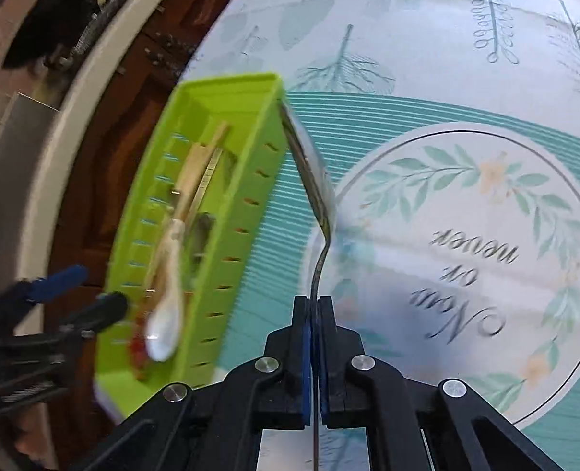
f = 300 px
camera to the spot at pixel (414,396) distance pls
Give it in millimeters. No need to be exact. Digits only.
64
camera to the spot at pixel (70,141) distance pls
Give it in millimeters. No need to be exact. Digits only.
304
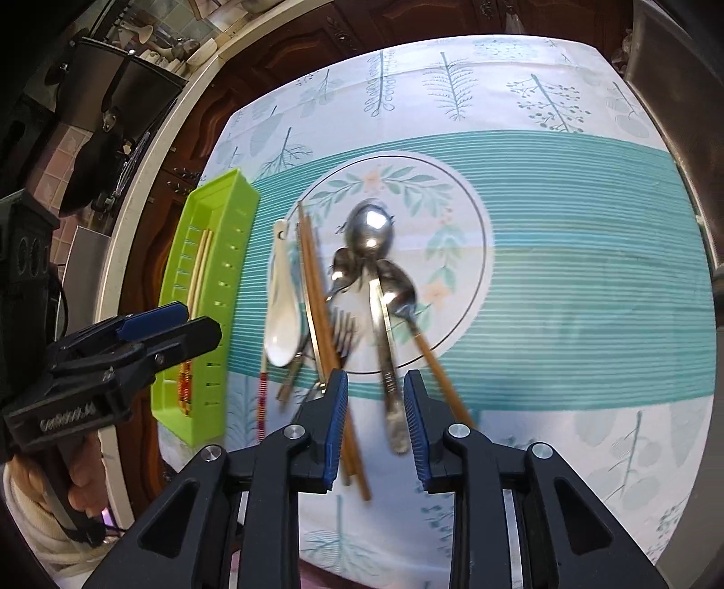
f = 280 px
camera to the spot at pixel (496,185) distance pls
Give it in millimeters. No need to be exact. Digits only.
187
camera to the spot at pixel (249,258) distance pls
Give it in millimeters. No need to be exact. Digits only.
277
